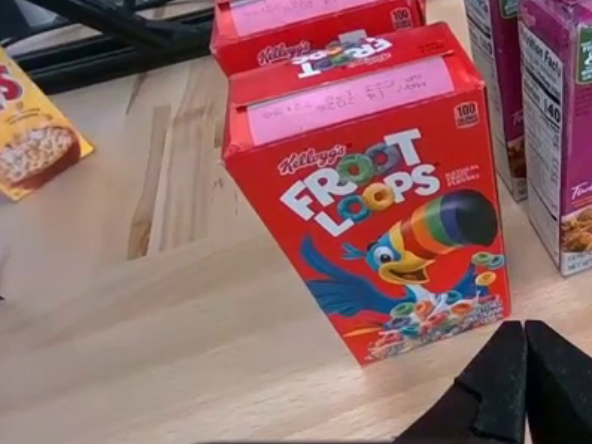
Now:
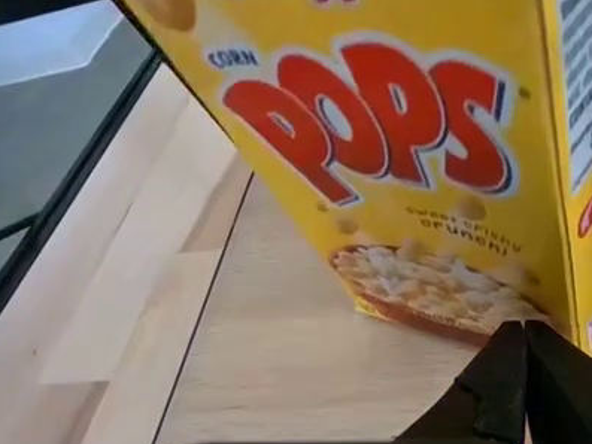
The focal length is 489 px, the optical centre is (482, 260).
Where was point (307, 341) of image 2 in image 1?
[33, 428]
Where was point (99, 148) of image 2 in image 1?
out of view
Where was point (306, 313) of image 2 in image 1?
[32, 409]
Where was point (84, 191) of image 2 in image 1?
out of view
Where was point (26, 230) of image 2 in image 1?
out of view
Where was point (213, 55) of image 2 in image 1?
out of view
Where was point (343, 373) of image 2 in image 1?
[62, 440]
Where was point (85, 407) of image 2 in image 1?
out of view
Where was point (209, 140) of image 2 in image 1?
out of view
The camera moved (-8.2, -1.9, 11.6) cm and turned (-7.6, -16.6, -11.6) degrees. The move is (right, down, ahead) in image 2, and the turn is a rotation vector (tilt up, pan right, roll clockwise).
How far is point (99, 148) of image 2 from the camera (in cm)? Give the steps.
Same point in image 1: out of view, so can't triangulate
Depth by eye ≈ 33.8 cm
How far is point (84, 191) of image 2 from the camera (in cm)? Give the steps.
Same point in image 1: out of view, so can't triangulate
Depth by eye ≈ 31.5 cm
